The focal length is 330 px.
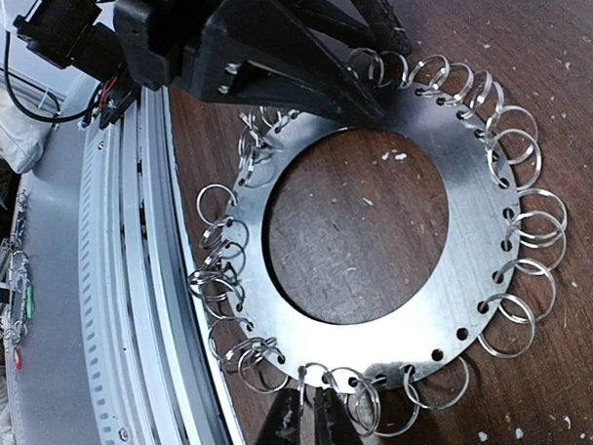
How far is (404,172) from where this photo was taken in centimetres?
13.1

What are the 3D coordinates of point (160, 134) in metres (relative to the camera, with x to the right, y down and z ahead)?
(-0.112, -0.073, 0.251)

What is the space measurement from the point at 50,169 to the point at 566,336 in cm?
62.0

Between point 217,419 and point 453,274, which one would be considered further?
point 217,419

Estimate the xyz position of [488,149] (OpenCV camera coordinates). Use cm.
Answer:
(7.4, -2.8, 11.2)

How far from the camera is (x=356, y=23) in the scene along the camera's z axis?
0.464ft

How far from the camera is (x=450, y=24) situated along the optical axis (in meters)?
0.135

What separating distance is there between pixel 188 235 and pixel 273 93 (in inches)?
4.01

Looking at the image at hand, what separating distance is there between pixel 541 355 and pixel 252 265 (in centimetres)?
12.9

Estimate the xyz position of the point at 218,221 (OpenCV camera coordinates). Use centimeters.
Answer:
(-4.2, -0.1, 17.8)

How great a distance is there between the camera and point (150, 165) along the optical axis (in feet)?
0.788

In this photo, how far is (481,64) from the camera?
122 mm

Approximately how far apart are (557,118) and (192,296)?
0.660ft

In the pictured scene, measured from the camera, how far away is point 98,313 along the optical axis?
227 mm

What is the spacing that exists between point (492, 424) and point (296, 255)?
10.7cm

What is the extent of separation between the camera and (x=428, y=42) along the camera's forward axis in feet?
0.457

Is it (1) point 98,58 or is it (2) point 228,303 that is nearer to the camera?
(2) point 228,303

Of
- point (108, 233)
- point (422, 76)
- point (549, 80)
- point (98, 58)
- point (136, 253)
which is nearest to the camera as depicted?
point (549, 80)

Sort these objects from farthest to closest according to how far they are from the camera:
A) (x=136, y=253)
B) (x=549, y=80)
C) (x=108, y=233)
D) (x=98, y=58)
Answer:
1. (x=98, y=58)
2. (x=108, y=233)
3. (x=136, y=253)
4. (x=549, y=80)

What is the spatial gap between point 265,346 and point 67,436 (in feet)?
0.920

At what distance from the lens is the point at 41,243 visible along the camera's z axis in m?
0.366

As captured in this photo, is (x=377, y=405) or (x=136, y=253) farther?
(x=136, y=253)

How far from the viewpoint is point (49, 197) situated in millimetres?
394
